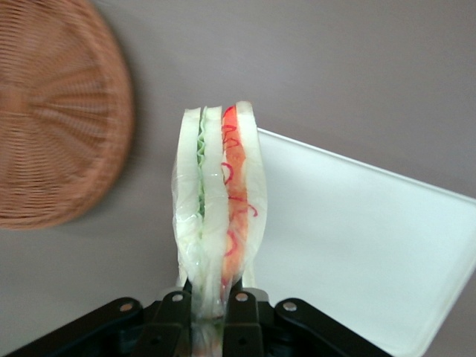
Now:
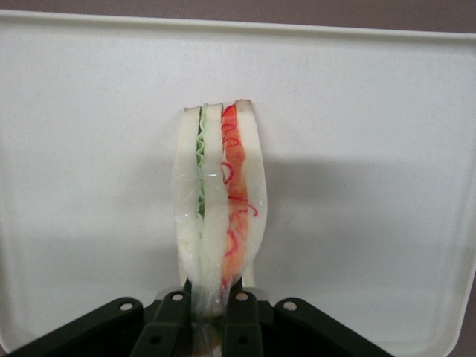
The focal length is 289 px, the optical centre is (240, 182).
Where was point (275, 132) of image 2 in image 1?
[367, 217]
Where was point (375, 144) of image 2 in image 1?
[416, 238]
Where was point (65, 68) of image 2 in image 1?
[274, 157]
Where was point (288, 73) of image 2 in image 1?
[385, 191]
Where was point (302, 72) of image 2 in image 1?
[391, 193]
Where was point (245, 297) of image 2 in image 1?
on the gripper
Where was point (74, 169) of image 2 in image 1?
hidden
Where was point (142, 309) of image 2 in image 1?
on the gripper
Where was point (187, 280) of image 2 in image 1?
on the gripper
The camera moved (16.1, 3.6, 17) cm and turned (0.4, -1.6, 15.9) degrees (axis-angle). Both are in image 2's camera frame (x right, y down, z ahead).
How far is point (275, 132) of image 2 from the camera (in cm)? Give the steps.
In image 1: (367, 217)
Lens distortion: small
Corrected for the turn = (367, 217) rotated by (-0.4, 1.6, -15.9) degrees = (382, 182)
Disparity in x = 382 - 275 = 107 px
Pixels from centre = 382 - 240 = 142 px
Depth = (focal length * move right - pixels from centre * move ahead) / disparity = (289 * 16.1 - 142 * 17) / 107 = (4652.9 - 2414) / 107 = 2238.9 / 107 = 20.9 cm
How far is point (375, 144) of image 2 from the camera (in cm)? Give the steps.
In image 1: (416, 238)
Lens distortion: small
Corrected for the turn = (416, 238) rotated by (-0.4, 1.6, -15.9) degrees = (436, 189)
Disparity in x = 436 - 375 = 61 px
Pixels from centre = 436 - 240 = 196 px
Depth = (focal length * move right - pixels from centre * move ahead) / disparity = (289 * 16.1 - 196 * 17) / 61 = (4652.9 - 3332) / 61 = 1320.9 / 61 = 21.7 cm
